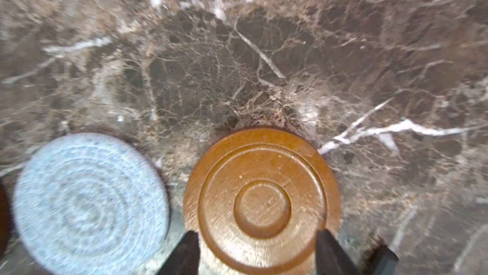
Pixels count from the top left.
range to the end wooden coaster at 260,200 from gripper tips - 3 inches
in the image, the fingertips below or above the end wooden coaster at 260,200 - below
